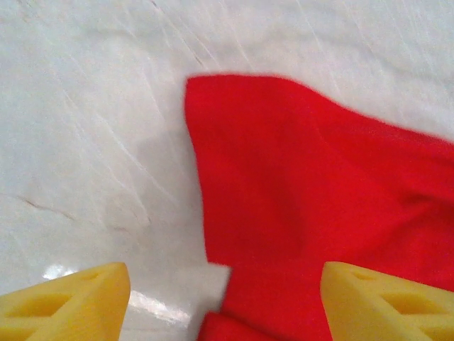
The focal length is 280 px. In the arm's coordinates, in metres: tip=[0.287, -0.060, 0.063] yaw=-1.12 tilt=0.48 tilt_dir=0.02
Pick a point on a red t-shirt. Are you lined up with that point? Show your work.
Red t-shirt: at (312, 206)
Going straight down, the gripper lands at: (204, 240)
Gap right in the picture ≈ 0.051 m
Gap up in the picture ≈ 0.018 m
Picture right, in the arm's axes = (cos(yaw), sin(yaw)) = (cos(-1.12), sin(-1.12)) = (0.436, -0.900)
Picture up, in the arm's axes = (-sin(yaw), cos(yaw)) = (0.900, 0.436)
Move = gap right × picture right + gap up × picture up = 0.051 × (0.436, -0.900) + 0.018 × (0.900, 0.436) = (0.038, -0.038) m
Target = tip + move = (0.287, -0.060) + (0.038, -0.038) = (0.325, -0.098) m
Distance to move = √(0.038² + (-0.038)²) = 0.054 m
Lined up (within 0.02 m)? 0.054 ≥ 0.02, so no
